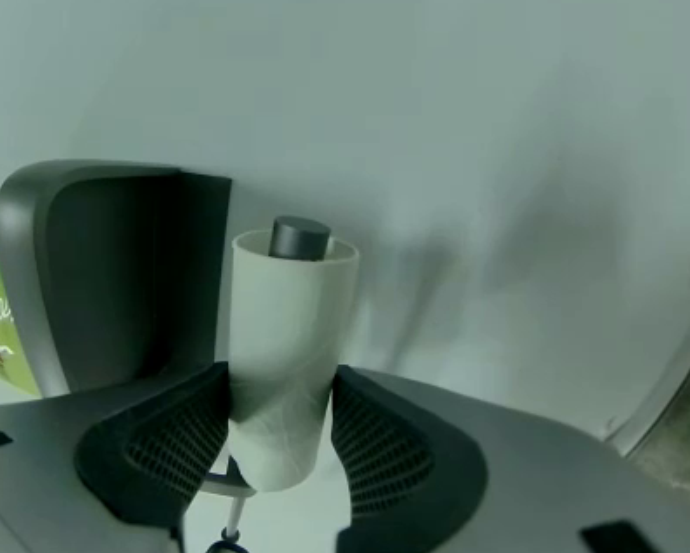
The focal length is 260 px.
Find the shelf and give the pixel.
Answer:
(110, 288)

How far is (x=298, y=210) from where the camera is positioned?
5.27 inches

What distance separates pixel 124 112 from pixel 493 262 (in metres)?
0.239

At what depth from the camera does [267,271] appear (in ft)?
0.224

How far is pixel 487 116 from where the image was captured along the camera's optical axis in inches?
4.94

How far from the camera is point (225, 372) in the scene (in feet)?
0.295

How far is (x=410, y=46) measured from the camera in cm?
10.4

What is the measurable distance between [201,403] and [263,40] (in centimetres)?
15.8

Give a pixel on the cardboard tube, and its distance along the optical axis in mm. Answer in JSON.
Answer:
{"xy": [286, 330], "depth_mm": 74}

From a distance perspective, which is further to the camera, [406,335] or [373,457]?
[406,335]

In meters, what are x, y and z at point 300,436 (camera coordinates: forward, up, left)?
(0.092, -0.060, 0.014)

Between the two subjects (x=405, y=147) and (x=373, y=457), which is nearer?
(x=373, y=457)

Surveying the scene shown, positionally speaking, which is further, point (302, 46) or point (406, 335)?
point (406, 335)

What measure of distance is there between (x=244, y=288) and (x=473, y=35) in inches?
6.66

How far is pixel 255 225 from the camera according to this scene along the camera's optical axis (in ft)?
0.441

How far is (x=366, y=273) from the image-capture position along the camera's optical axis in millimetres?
155

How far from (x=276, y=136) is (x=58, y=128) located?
0.477 ft

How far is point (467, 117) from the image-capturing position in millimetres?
125

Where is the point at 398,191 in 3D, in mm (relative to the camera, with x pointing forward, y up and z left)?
(137, 44, -29)
